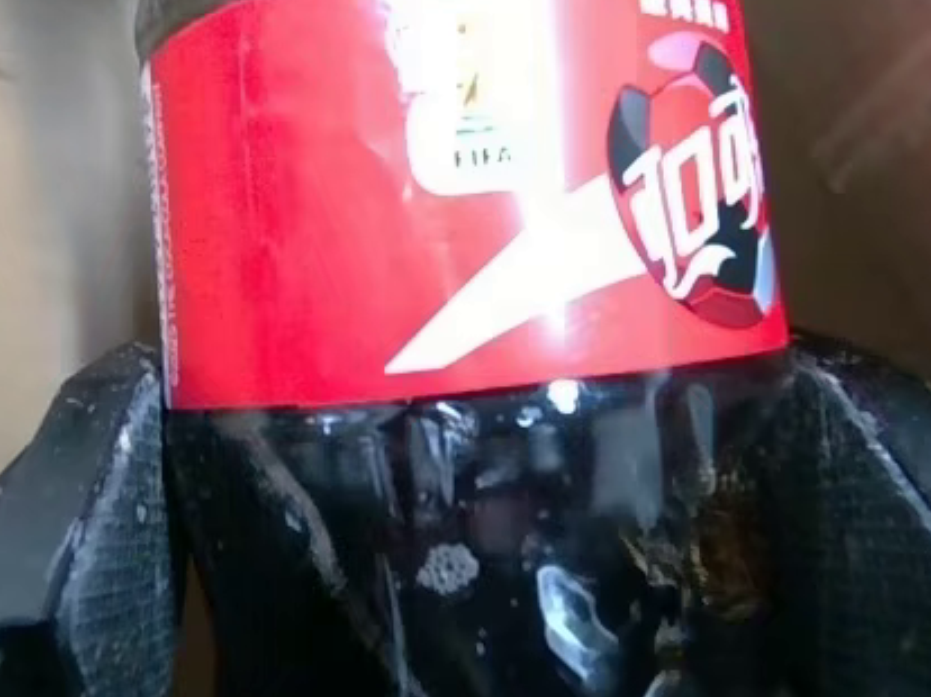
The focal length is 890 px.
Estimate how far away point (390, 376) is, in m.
0.068
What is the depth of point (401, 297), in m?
0.069
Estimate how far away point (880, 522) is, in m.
0.070
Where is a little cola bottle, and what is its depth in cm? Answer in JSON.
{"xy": [477, 333], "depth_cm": 6.8}
